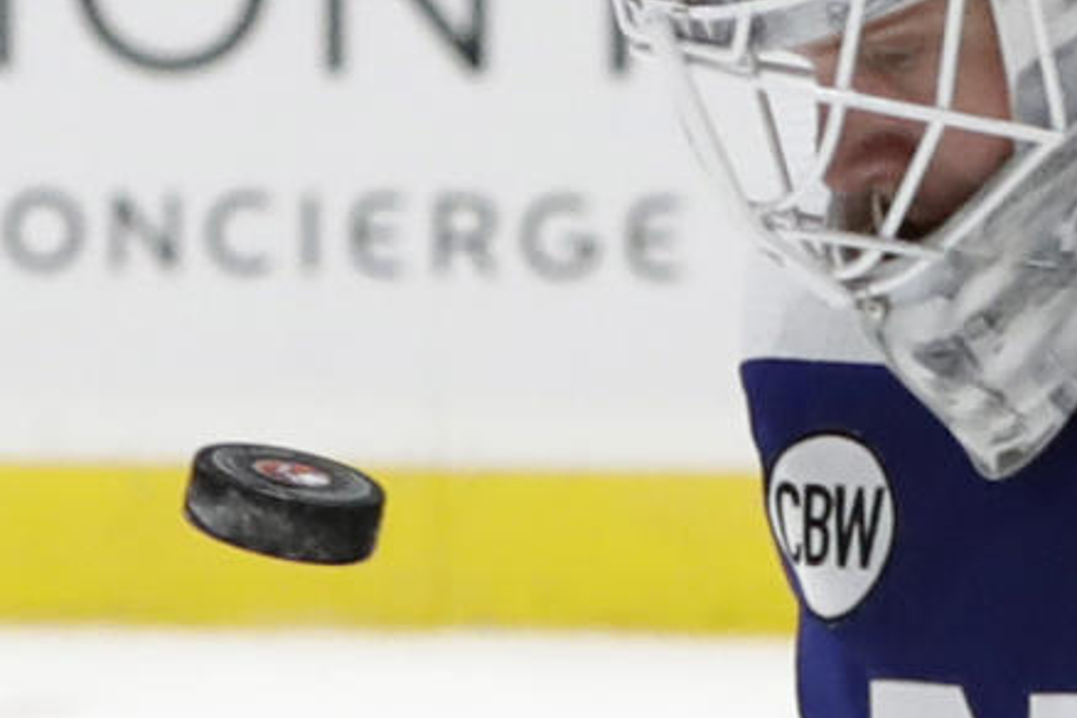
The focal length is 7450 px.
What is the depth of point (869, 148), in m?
2.57
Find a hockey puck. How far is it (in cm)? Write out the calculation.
Position in the image: (284, 502)
Opposite edges: (190, 483), (382, 522)
Apparent size = sqrt((382 - 190)^2 + (522 - 483)^2) = 196 px
Physical size ≈ 7.5 cm
Distance = focal length * physical size / apparent size = 7450 * 7.5 / 196 = 285.1 cm
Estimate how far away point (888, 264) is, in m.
2.59
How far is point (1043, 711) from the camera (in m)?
2.71
